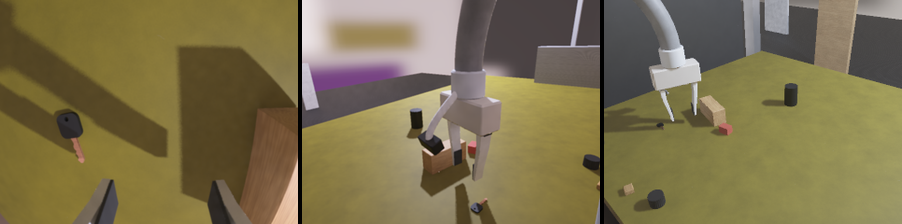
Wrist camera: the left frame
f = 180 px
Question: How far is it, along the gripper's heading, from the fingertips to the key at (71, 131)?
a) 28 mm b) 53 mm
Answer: a

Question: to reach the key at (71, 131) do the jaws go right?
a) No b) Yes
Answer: a

